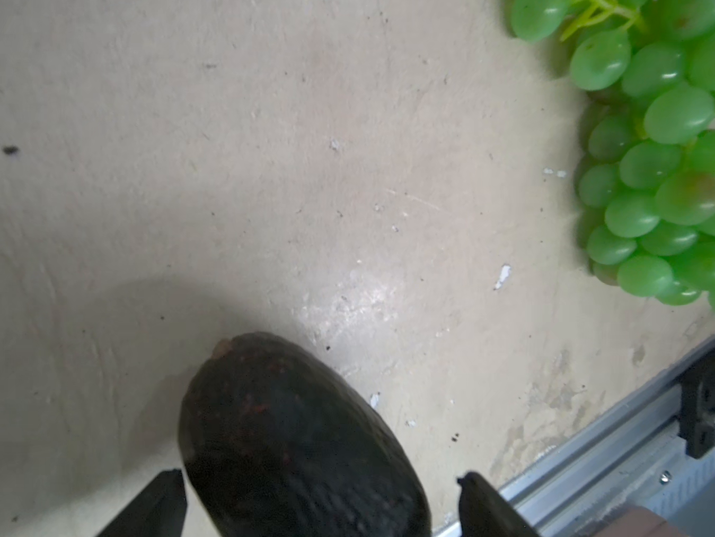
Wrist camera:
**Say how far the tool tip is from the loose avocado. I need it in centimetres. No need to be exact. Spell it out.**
Two centimetres.

